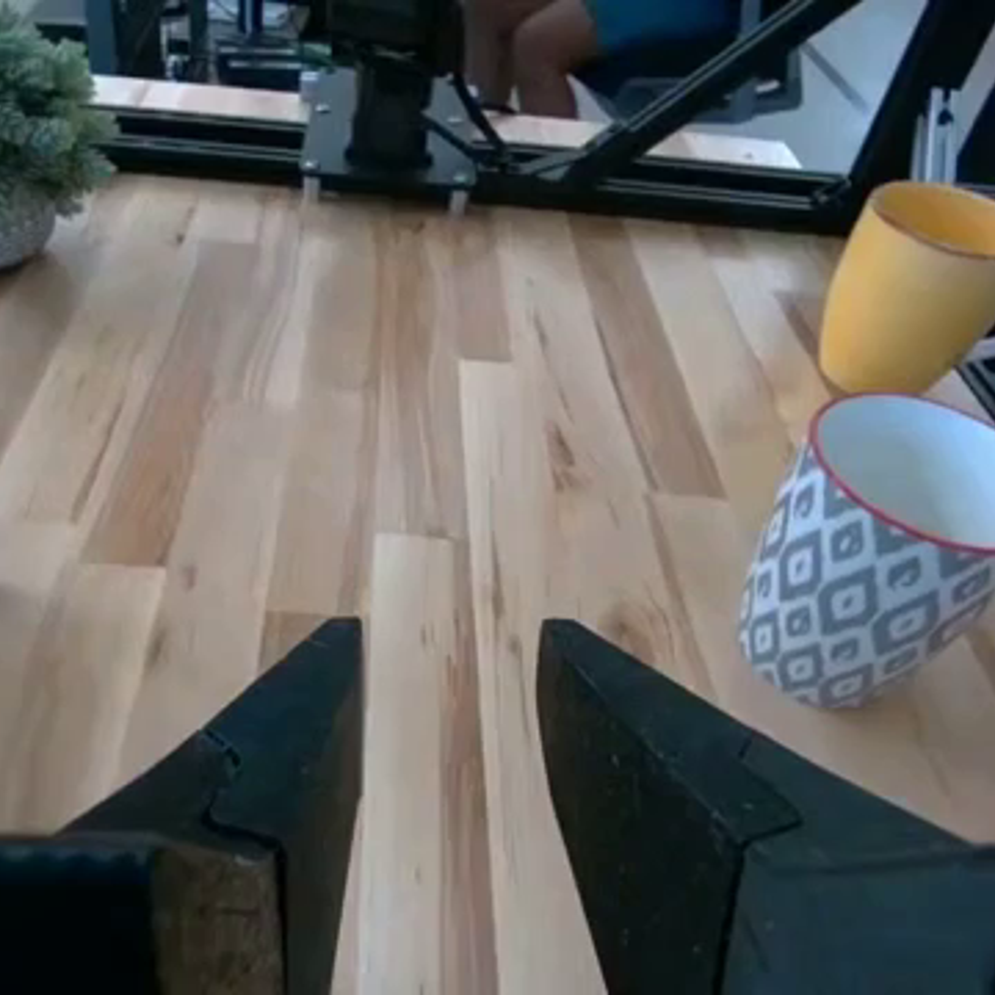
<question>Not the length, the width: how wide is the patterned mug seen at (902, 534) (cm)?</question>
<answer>8.0</answer>
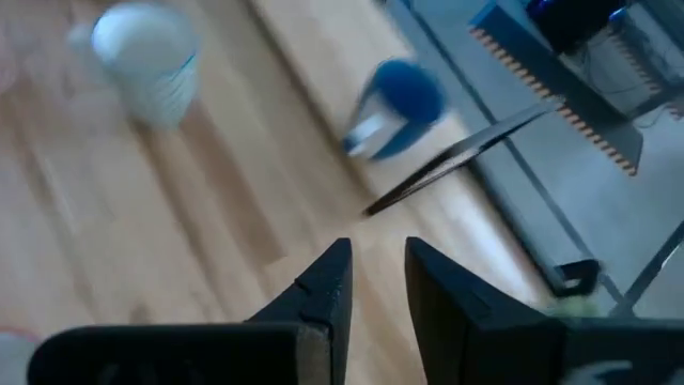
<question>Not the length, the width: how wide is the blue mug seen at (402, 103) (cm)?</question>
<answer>7.4</answer>
